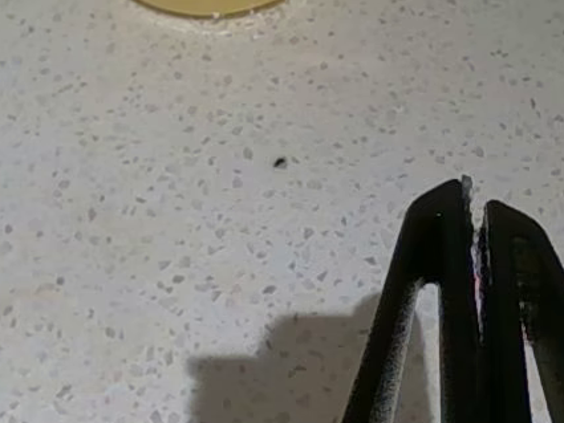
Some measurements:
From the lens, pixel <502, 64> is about 31.6cm away.
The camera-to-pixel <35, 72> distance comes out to 32.6cm.
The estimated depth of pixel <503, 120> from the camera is 30.5cm.
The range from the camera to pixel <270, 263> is 28.6cm.
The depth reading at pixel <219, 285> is 28.4cm.
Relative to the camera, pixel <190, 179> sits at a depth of 30.2cm.
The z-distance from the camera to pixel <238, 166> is 30.3cm.
